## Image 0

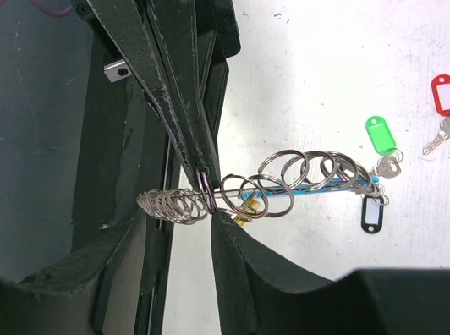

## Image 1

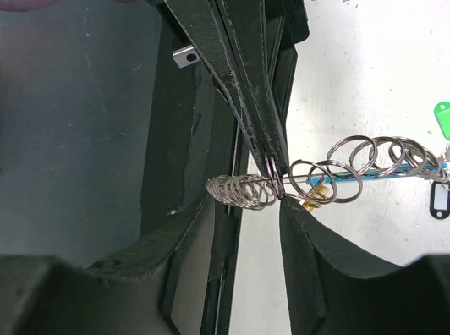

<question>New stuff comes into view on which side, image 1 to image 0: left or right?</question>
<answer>Right.</answer>
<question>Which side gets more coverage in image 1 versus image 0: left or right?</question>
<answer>Left.</answer>
